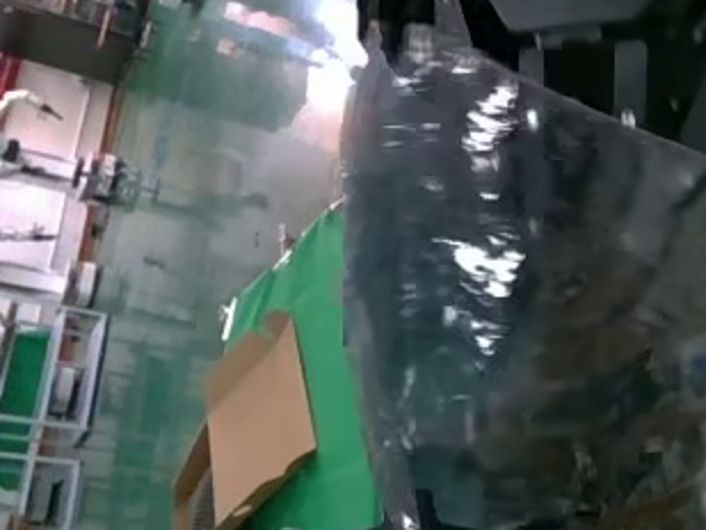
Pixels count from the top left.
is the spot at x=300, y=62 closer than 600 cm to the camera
yes
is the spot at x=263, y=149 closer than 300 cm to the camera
no
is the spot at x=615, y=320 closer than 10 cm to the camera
no
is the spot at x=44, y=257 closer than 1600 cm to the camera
yes
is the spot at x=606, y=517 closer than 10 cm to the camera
no
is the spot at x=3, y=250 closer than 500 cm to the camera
no
